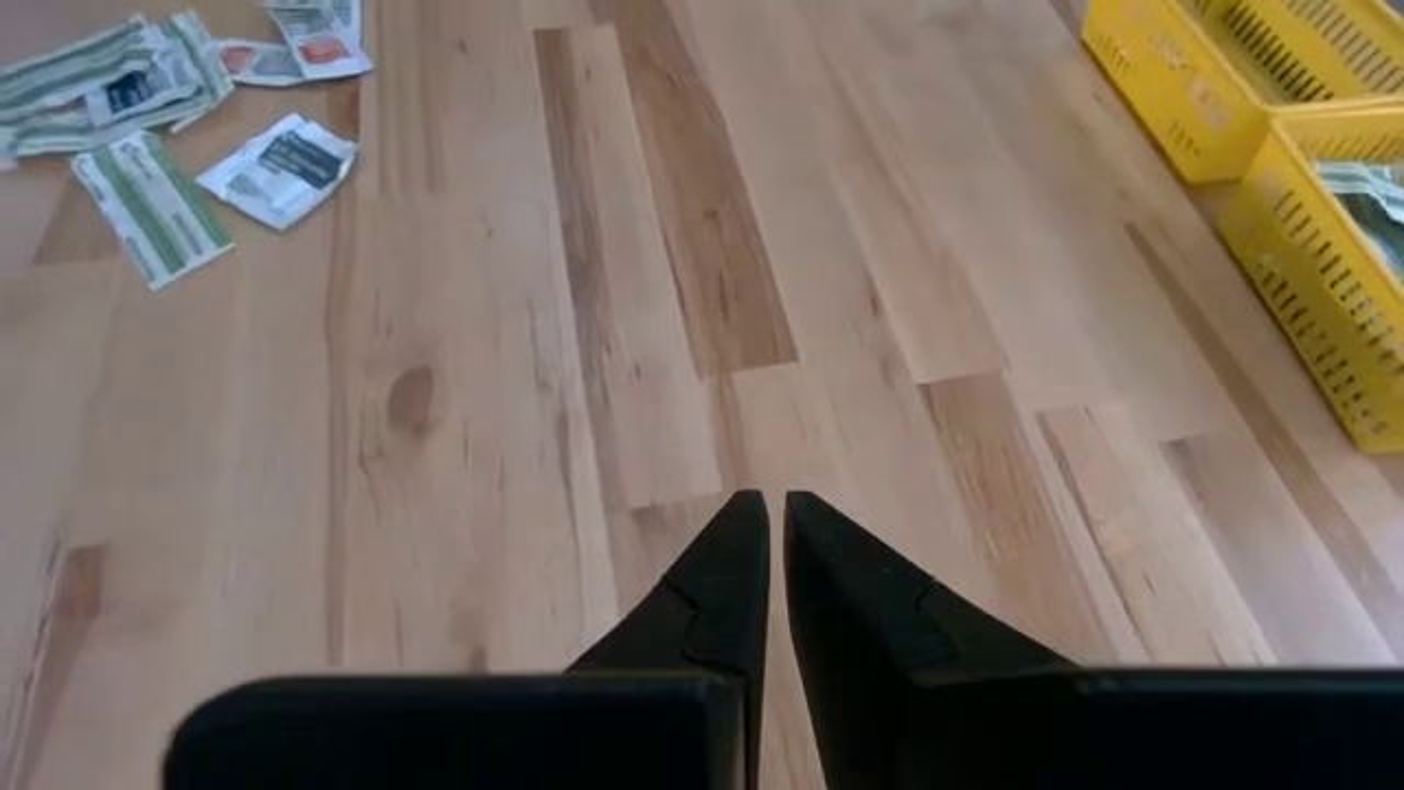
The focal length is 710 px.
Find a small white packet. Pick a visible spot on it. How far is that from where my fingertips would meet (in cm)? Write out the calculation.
Where the fingertips would meet: pixel (784, 514), depth ≈ 10.9 cm
Small white packet: pixel (290, 165), depth ≈ 31.8 cm
Ahead = object depth - fingertip depth = 31.8 - 10.9 = 20.9 cm
Right of the fingertips ≈ -20.3 cm
Down from the fingertips ≈ -12.1 cm
Straight-line distance = √(ahead² + right² + down²) = √(20.9² + (-20.3)² + (-12.1)²) = 31.5 cm
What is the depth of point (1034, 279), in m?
0.322
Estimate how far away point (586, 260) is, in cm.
30.8
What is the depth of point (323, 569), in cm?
23.6
